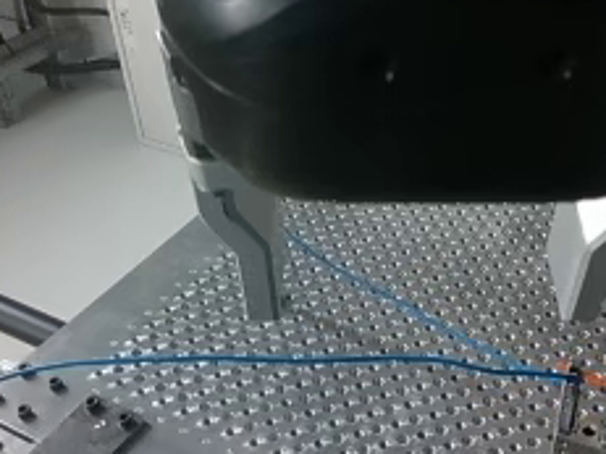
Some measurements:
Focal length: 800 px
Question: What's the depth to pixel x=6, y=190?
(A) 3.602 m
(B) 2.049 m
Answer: B

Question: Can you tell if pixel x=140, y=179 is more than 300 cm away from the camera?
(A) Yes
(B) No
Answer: B

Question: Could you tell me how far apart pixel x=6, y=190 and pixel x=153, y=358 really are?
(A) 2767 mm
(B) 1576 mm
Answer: B

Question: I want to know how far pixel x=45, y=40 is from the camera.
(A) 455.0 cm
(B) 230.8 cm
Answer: B

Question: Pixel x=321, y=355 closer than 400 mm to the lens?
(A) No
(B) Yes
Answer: A

